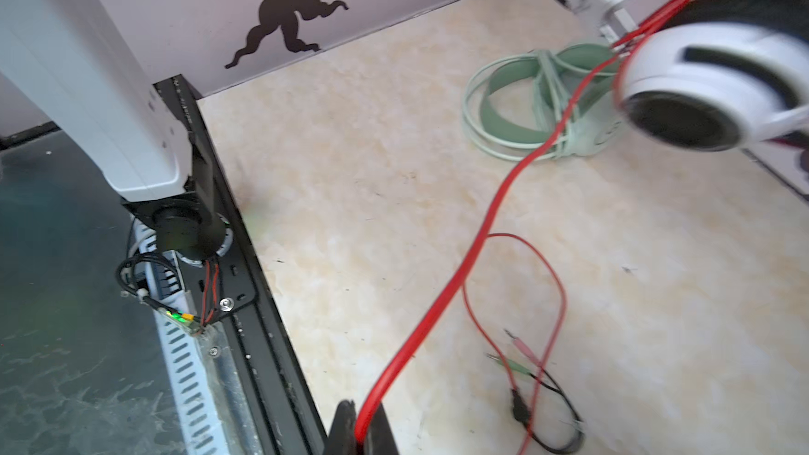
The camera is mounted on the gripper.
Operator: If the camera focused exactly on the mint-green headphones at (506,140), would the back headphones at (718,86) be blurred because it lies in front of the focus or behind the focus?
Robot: in front of the focus
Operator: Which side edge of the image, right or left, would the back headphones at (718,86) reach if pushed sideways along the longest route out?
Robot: left
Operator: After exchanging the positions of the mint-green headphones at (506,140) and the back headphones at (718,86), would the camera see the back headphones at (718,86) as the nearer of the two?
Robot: no
